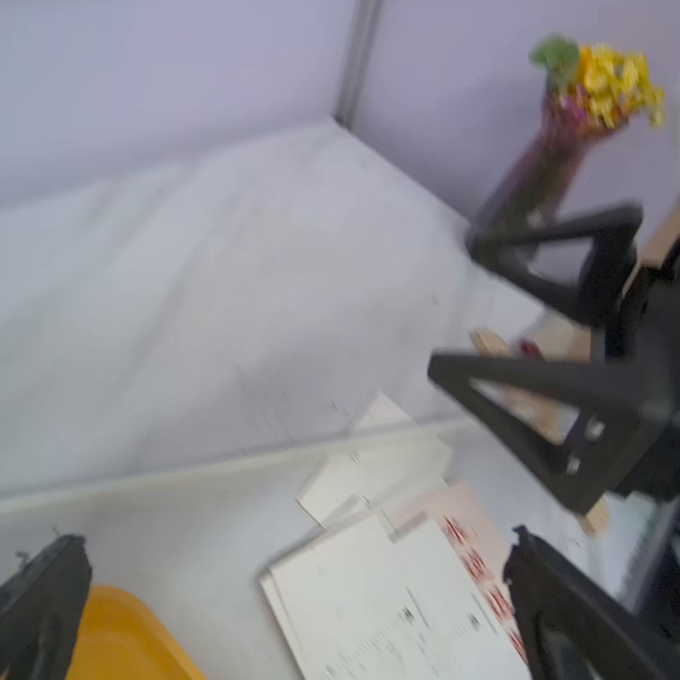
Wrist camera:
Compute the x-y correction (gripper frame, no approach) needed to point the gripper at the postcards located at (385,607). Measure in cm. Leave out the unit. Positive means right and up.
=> 6.2, -24.6
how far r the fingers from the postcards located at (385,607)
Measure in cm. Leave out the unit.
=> 28.8
